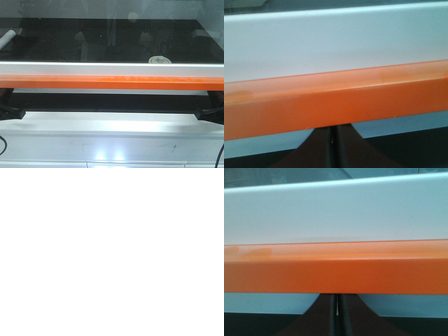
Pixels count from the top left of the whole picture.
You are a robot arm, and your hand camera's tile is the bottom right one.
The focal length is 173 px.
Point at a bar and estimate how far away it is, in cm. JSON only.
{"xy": [336, 269], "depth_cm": 8.7}
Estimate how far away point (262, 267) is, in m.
0.092
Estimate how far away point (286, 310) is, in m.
0.181
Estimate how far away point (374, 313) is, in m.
0.075
